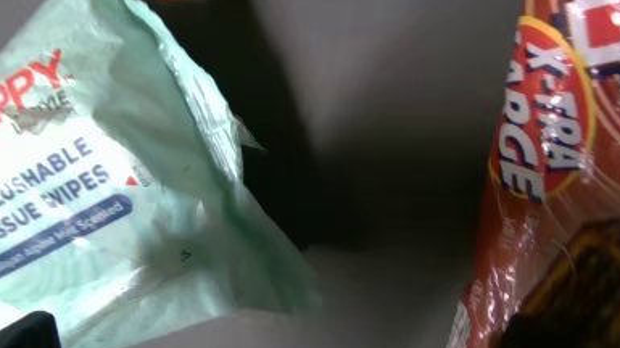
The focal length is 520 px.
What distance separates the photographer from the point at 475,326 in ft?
0.348

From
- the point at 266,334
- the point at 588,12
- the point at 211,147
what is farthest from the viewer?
the point at 266,334

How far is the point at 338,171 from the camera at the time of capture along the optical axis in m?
0.116

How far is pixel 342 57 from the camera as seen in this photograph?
110 millimetres

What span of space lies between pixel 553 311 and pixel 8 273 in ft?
0.360

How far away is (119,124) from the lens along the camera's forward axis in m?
0.099

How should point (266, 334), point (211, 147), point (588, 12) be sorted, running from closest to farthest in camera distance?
point (588, 12) < point (211, 147) < point (266, 334)

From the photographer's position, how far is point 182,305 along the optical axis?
0.363ft

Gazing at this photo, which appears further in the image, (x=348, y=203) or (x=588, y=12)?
(x=348, y=203)

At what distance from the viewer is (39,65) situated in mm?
100

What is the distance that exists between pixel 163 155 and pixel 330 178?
3.7cm

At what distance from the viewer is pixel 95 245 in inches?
4.18

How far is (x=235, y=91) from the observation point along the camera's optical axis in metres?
0.117

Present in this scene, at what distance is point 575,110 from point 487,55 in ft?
0.074

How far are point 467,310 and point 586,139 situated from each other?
4.1 centimetres

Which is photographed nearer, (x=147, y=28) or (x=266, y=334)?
(x=147, y=28)

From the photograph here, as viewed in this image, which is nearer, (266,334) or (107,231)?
(107,231)

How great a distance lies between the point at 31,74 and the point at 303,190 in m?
0.062

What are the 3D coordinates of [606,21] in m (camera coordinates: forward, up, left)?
(0.084, 0.024, -0.046)

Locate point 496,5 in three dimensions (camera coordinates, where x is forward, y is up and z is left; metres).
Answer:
(0.102, 0.032, -0.036)

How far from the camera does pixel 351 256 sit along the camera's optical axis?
120 mm

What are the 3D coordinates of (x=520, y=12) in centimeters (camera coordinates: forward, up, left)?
(10.1, 3.1, -4.0)
